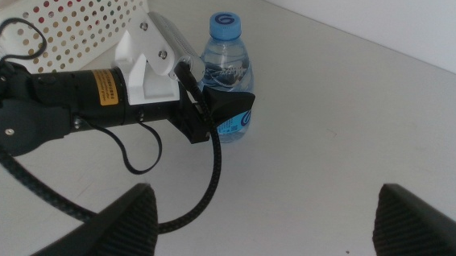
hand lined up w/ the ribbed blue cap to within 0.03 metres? No
